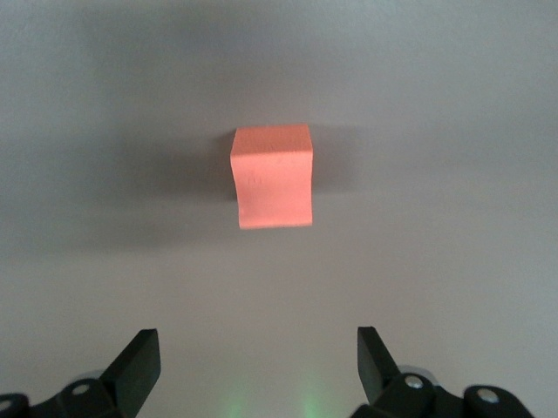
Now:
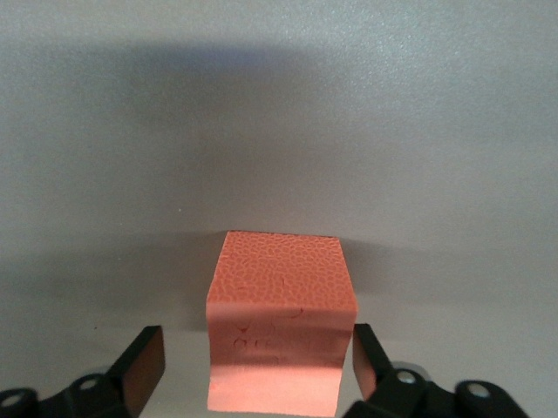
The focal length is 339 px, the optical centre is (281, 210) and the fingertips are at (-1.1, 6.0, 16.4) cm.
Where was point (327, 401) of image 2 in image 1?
[305, 212]
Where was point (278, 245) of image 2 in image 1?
[269, 130]
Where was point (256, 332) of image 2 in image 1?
[259, 173]
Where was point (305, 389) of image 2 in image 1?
[292, 206]
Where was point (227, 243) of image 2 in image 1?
[237, 133]
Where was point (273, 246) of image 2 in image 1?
[266, 131]
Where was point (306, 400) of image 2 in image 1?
[293, 213]
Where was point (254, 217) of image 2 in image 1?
[252, 116]
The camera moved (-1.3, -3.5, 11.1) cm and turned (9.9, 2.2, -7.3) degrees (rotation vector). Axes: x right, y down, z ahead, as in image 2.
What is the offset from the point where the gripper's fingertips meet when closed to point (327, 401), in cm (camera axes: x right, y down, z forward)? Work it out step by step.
Match in image 1: (305, 212)
Lens distortion: small
Without the rotation = (305, 212) rotated by (-9.9, -2.2, 7.3) degrees = (288, 273)
Parallax in y = 273 - 401 = -128 px
Pixels from centre = 273 - 210 = 63 px
Depth = (focal length · move down - pixels from centre · move ahead) / parallax = (339 · (-3.5) - 63 · 11.1) / (-128) = (-1186.5 - 699.3) / (-128) = -1885.8 / (-128) = 14.7 cm
Right of the camera ≈ 2.0 cm
Down from the camera ≈ 8.4 cm
Offset = (right, down, depth) - fingertips = (2.0, 8.4, 14.7) - (-1.1, 6.0, 16.4) = (3.1, 2.4, -1.7) cm
Would closing now pinch that exact spot? no
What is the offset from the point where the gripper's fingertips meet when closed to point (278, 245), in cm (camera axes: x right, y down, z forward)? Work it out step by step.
Match in image 1: (269, 130)
Lens distortion: small
Without the rotation = (269, 130) rotated by (-9.9, -2.2, 7.3) degrees = (263, 188)
Parallax in y = 188 - 245 = -57 px
Pixels from centre = 188 - 210 = -22 px
Depth = (focal length · move down - pixels from centre · move ahead) / parallax = (339 · (-3.5) - (-22) · 11.1) / (-57) = (-1186.5 - (-244.2)) / (-57) = -942.3 / (-57) = 16.5 cm
Right of the camera = (x - centre x) · depth / focal length = (278 - 281) · 16.5 / 339 = -0.1 cm
Down from the camera = (y - centre y) · depth / focal length = (245 - 210) · 16.5 / 339 = 1.7 cm
Offset = (right, down, depth) - fingertips = (-0.1, 1.7, 16.5) - (-1.1, 6.0, 16.4) = (1.0, -4.3, 0.1) cm
Would closing now pinch that exact spot? no
